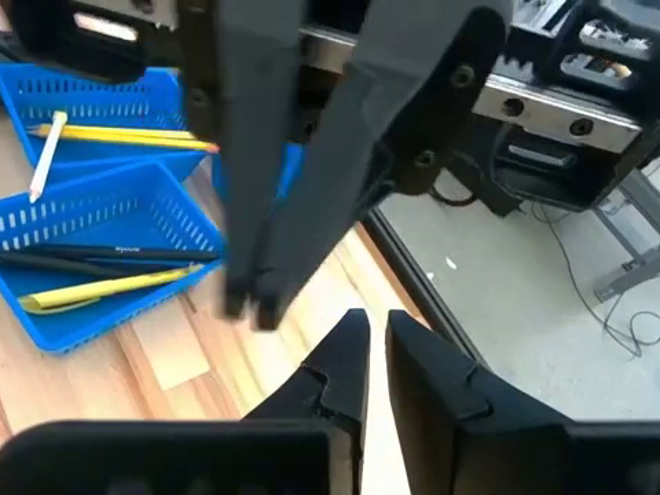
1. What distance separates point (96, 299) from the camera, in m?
Point (96, 299) sits about 0.345m away.
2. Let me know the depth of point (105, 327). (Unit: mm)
About 310mm.
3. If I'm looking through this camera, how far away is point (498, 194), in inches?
91.0in from the camera.
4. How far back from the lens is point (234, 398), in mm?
362mm, roughly.
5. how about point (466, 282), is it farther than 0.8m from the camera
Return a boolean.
True
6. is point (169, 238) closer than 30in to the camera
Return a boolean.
True
